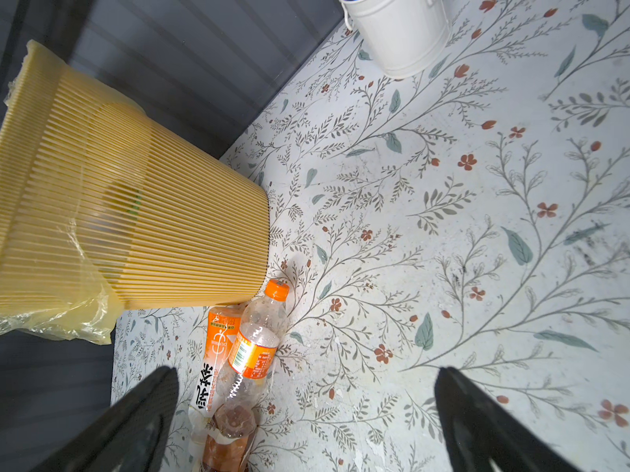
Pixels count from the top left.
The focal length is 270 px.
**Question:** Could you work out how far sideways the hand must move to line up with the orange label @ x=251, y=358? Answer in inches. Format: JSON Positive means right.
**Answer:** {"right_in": -2.6}

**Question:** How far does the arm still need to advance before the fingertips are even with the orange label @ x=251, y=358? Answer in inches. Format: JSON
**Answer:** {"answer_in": 6.5}

